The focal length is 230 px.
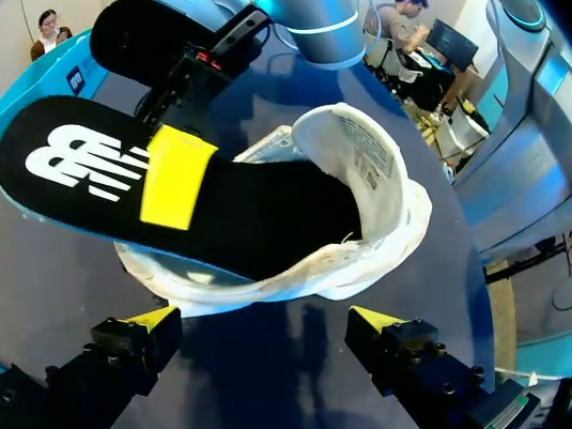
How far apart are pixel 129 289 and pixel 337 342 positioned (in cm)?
21.2

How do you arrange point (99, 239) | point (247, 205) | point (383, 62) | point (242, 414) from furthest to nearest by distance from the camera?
point (383, 62)
point (99, 239)
point (242, 414)
point (247, 205)

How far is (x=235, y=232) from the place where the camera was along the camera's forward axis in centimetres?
10.4

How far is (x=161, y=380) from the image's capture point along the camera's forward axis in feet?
0.473

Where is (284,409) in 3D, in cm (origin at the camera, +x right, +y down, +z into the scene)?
(0.4, 17.9, 15.1)

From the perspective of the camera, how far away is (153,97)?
0.122 metres

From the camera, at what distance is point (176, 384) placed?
0.146m

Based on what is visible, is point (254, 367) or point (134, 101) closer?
point (254, 367)

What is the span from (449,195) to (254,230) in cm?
34.8

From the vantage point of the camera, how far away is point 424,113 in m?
1.842

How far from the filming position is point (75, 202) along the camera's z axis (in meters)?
0.053

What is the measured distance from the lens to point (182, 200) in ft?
0.275

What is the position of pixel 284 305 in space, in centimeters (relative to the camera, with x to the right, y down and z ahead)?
(0.0, 8.4, 19.8)

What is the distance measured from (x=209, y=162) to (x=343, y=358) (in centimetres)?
20.5

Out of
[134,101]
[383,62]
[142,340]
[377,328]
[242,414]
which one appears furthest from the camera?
[383,62]

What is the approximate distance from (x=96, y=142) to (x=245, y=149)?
0.223 metres

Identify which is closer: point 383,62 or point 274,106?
point 274,106

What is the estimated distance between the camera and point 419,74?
4.557 feet

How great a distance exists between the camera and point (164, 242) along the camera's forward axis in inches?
3.17

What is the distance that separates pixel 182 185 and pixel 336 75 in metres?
0.456

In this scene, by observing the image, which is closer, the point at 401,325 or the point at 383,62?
the point at 401,325

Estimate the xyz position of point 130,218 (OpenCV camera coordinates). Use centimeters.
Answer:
(-5.8, 0.1, 7.1)

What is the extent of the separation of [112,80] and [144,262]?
20.01 inches
